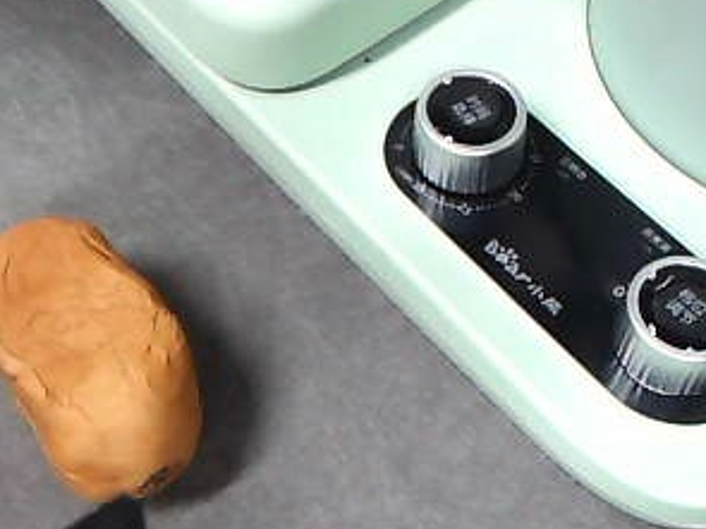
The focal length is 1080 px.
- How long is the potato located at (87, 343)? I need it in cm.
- 9.0cm.
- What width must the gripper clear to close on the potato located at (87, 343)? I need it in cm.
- 4.7cm.
